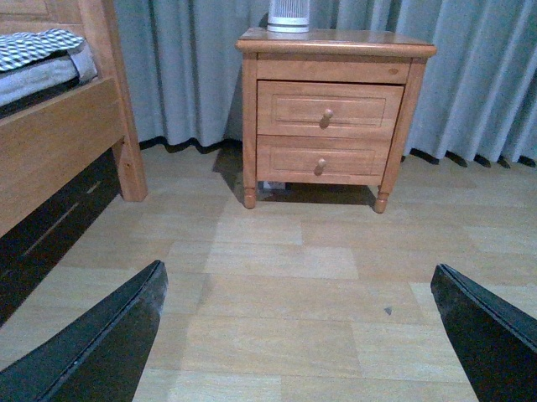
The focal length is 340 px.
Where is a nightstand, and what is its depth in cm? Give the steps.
Location: (331, 94)
Opposite edges: (243, 117), (410, 123)
Span in pixels = √((410 − 243)² + (123 − 117)²) = 167 px
True span ≈ 43.8 cm
Depth = focal length × true span ÷ span in pixels = 340 × 43.8 ÷ 167 = 89.2 cm
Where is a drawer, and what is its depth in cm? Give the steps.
Location: (304, 109)
Opposite edges: (257, 107), (397, 112)
Span in pixels = √((397 − 257)² + (112 − 107)²) = 140 px
True span ≈ 36.3 cm
Depth = focal length × true span ÷ span in pixels = 340 × 36.3 ÷ 140 = 88.2 cm
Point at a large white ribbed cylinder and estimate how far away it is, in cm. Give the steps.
Location: (288, 14)
Opposite edges: (268, 16), (309, 16)
Span in pixels = 309 − 268 = 41 px
True span ≈ 10.8 cm
Depth = focal length × true span ÷ span in pixels = 340 × 10.8 ÷ 41 = 89.6 cm
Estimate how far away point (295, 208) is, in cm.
107.5
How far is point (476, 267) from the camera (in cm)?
84.7
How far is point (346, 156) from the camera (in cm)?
93.2
